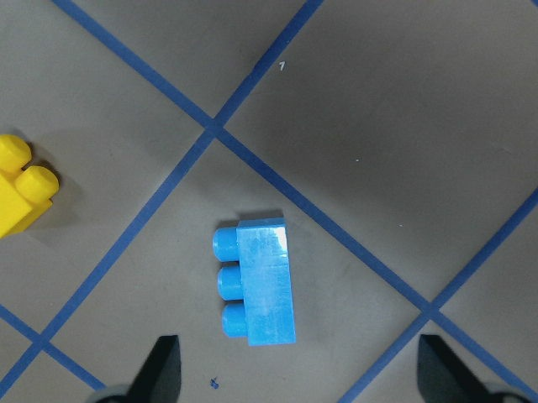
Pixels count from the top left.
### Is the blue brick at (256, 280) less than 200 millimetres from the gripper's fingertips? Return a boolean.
true

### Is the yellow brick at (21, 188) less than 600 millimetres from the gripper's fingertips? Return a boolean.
true

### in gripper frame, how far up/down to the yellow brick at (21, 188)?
53 millimetres up

